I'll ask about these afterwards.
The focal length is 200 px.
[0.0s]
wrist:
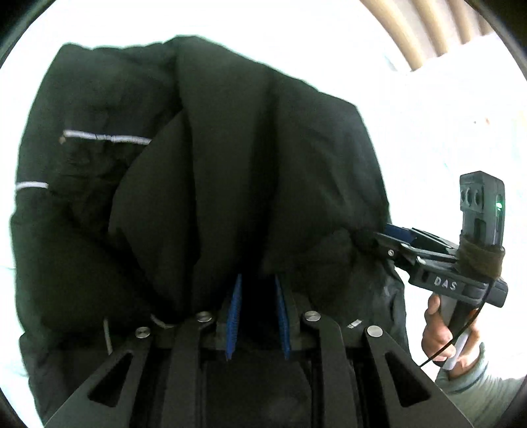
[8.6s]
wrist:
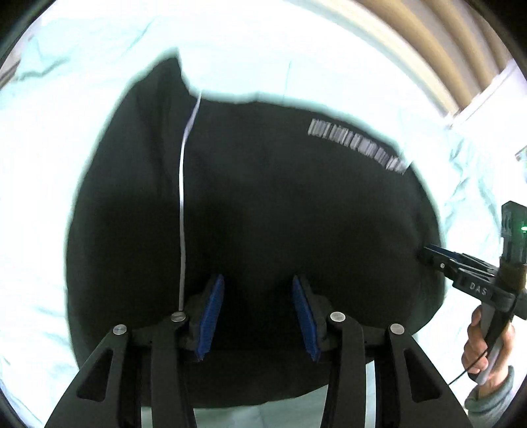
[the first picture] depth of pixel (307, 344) around 64 mm
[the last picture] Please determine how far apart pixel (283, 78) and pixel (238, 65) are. around 95 mm
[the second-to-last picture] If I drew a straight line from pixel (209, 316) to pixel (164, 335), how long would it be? around 21 mm
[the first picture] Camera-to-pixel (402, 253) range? around 119 mm
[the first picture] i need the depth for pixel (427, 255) around 108 mm
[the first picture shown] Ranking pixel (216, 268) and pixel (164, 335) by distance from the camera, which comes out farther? pixel (216, 268)
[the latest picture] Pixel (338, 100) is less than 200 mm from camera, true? no
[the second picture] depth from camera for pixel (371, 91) around 441 mm
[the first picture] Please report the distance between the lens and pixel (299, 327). around 72 mm
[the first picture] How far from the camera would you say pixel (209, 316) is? around 75 mm
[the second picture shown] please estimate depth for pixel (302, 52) around 398 mm
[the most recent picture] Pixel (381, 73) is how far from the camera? around 460 mm
